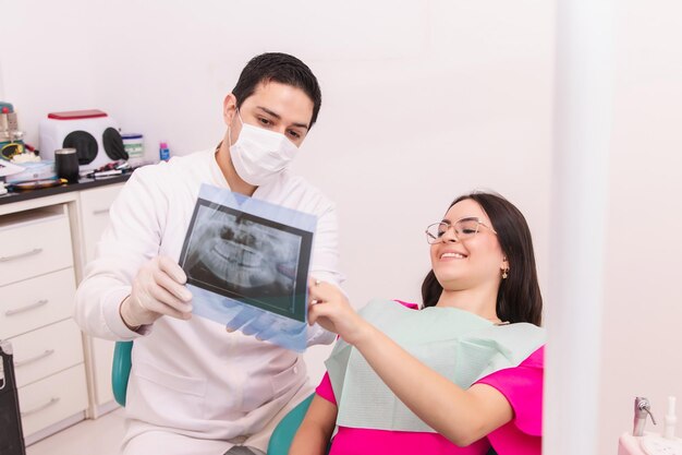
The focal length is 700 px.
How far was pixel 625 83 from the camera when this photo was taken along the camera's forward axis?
192cm

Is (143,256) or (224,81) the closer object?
(143,256)

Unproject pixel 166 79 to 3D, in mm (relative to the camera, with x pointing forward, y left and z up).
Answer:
(3010, 747, 633)

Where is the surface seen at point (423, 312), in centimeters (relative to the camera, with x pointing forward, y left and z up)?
(152, -18, -18)

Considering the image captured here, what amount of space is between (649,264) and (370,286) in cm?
97

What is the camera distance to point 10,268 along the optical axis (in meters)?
2.51

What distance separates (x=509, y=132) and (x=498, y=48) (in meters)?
0.26

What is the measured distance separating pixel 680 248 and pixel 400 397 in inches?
45.1

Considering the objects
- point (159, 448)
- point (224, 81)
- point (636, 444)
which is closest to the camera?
point (636, 444)

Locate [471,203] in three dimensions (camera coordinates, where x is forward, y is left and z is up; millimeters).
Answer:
(1590, -294, 54)

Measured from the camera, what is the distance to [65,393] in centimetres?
274

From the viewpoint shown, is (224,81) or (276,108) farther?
(224,81)

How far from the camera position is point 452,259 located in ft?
5.00

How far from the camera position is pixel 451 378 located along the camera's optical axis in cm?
136

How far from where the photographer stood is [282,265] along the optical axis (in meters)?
1.14

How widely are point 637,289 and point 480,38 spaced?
877 millimetres

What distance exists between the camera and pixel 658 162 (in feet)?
6.27

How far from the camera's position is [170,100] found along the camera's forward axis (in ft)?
9.89

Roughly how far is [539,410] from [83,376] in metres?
2.10

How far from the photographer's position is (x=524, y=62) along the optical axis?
2.10 metres

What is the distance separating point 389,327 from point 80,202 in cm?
165

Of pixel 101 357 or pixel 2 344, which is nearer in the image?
pixel 2 344

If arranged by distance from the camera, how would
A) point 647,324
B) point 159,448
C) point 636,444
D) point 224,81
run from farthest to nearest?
point 224,81
point 647,324
point 159,448
point 636,444
